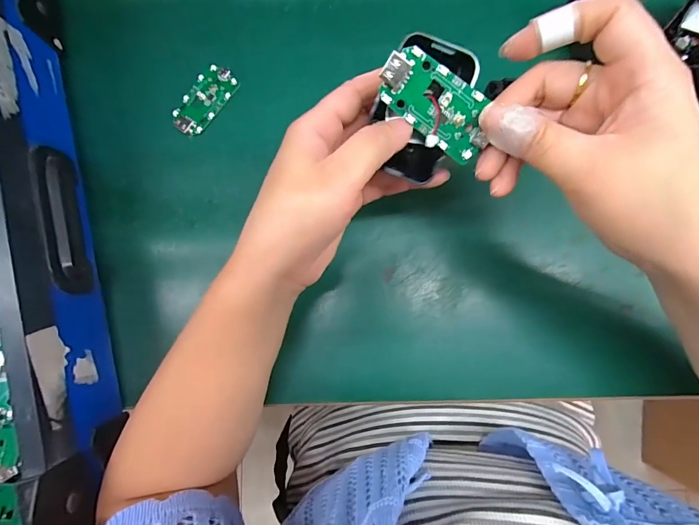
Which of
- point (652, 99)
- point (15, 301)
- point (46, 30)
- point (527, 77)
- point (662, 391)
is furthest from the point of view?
point (46, 30)

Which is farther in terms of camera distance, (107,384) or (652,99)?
(107,384)

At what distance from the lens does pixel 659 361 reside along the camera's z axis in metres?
0.265

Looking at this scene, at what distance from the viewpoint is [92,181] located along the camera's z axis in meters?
0.296

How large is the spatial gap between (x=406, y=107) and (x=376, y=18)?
0.609 feet

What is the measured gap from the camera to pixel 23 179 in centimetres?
23.3

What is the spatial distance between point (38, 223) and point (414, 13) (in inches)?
13.06

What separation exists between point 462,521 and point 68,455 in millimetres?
233

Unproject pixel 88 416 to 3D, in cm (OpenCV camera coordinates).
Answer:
(-17.5, 10.3, 24.3)

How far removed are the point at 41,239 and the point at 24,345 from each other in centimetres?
7.0

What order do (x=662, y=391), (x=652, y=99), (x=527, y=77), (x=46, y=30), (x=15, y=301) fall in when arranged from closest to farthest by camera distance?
(x=652, y=99) → (x=527, y=77) → (x=15, y=301) → (x=662, y=391) → (x=46, y=30)

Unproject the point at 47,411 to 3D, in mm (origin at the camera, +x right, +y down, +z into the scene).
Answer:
(-177, 87, 212)

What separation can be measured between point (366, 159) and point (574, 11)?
10.8 cm

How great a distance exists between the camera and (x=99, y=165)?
29.8 cm

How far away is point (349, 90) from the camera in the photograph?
7.71 inches

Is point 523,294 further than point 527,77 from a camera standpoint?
Yes

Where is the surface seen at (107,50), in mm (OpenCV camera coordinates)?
(-207, -182, 311)

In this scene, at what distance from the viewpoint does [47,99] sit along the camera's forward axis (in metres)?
0.276

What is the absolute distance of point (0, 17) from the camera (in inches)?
9.62

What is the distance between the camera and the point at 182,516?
202 mm

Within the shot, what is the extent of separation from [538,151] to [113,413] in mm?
322

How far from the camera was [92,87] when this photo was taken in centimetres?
30.4
